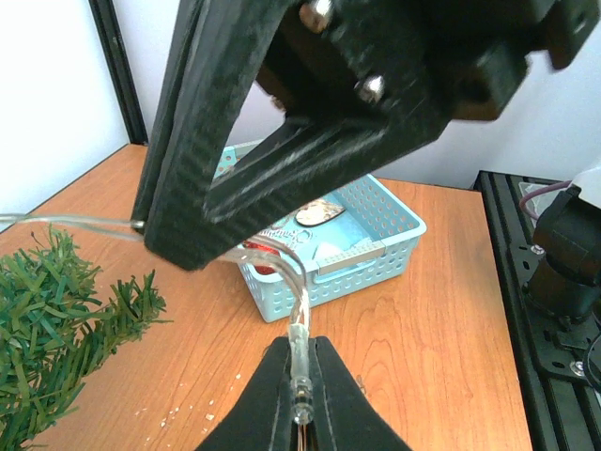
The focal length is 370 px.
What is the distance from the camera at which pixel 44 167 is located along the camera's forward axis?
2.064ft

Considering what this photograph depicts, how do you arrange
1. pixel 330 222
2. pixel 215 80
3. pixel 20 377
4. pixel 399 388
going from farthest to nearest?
pixel 330 222
pixel 399 388
pixel 20 377
pixel 215 80

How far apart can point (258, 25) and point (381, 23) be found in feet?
0.094

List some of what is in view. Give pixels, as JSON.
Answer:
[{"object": "clear light string", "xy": [299, 324]}]

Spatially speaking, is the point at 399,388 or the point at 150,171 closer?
the point at 150,171

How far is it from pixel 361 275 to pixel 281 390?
36.7cm

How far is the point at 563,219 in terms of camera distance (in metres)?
0.352

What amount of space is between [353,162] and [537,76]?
62.7cm

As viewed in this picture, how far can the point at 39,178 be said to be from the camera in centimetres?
62.5

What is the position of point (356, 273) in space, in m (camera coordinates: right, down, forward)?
(0.067, 0.054, 0.421)

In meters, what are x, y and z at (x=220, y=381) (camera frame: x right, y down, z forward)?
(-0.076, 0.153, 0.361)

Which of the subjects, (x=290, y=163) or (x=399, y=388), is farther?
(x=399, y=388)

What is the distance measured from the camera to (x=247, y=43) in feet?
0.242

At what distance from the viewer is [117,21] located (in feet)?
2.273

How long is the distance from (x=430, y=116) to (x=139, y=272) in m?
0.461

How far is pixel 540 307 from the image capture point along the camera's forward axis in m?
0.411

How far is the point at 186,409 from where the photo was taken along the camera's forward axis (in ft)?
1.117

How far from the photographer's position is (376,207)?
0.503 m
